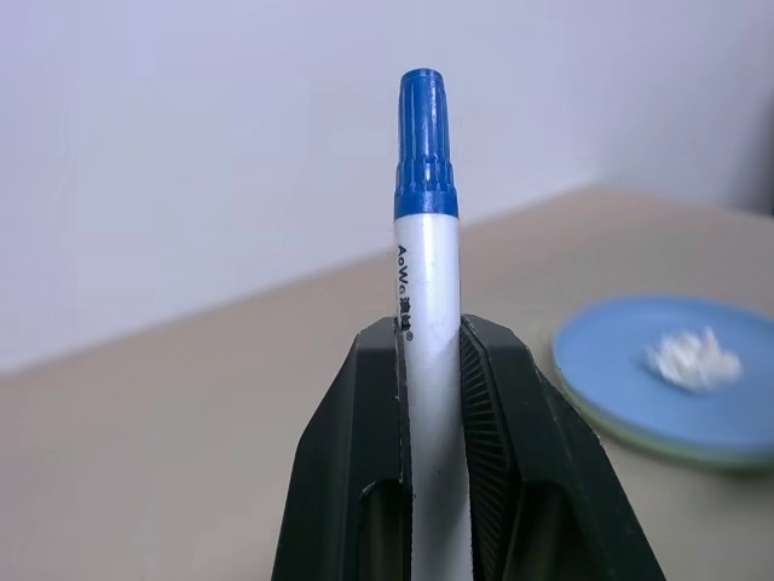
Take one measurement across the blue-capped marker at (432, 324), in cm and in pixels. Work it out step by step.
Real span ≈ 1.2 cm
Edge pixels: (400, 326), (460, 324)
Span in the image = √((460 − 400)² + (326 − 324)²) = 60 px
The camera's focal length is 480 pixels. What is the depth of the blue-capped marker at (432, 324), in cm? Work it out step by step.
Depth = focal length × real span / span in the image = 480 × 1.2 / 60 = 9.6 cm
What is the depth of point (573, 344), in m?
0.438
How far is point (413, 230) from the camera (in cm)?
9.8
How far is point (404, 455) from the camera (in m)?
0.060
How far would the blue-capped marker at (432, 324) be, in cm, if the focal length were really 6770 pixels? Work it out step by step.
Depth = focal length × real span / span in the image = 6770 × 1.2 / 60 = 135.4 cm
